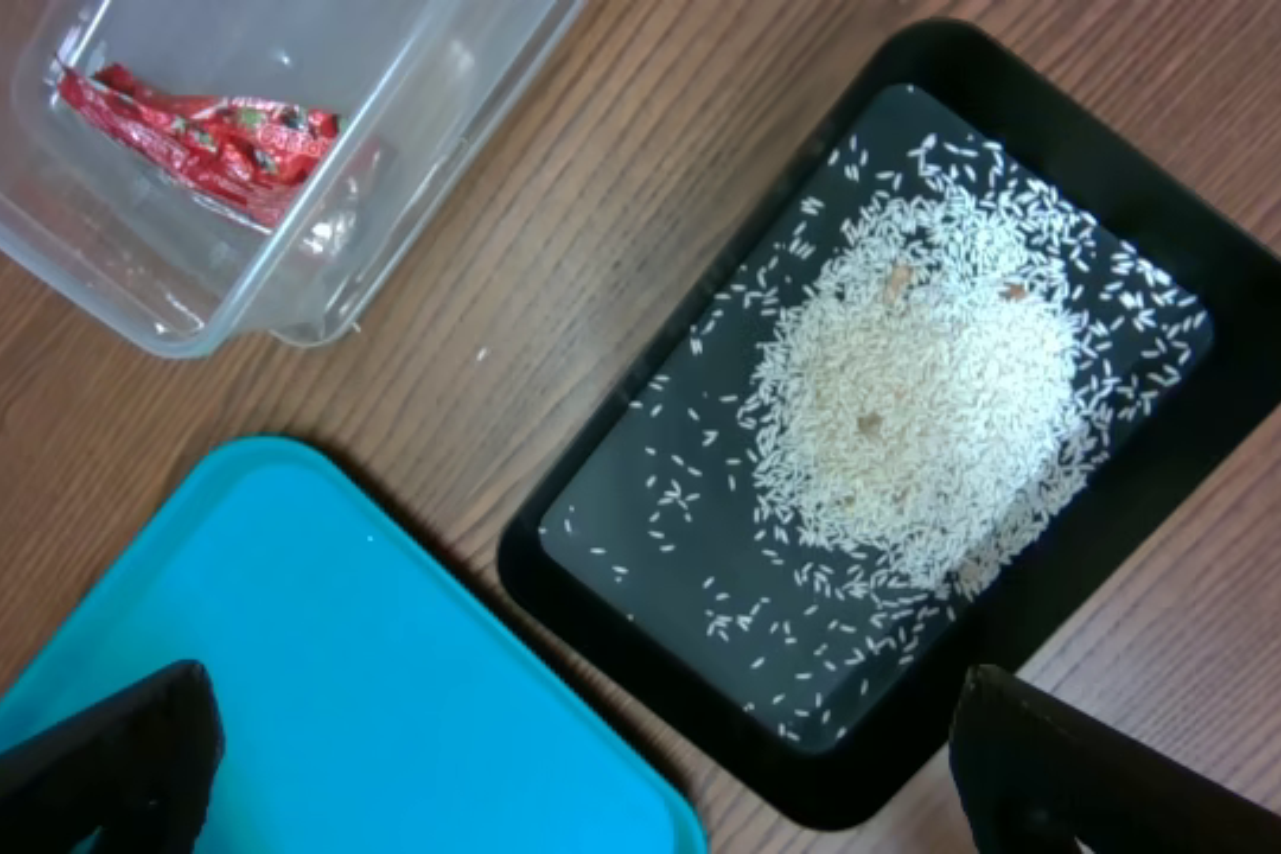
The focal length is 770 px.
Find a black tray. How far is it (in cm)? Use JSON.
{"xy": [829, 781], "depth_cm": 33.5}
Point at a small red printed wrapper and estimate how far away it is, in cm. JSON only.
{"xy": [238, 145], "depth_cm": 31.9}
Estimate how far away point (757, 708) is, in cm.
34.8
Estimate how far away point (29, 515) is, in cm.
38.4
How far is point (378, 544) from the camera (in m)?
0.36
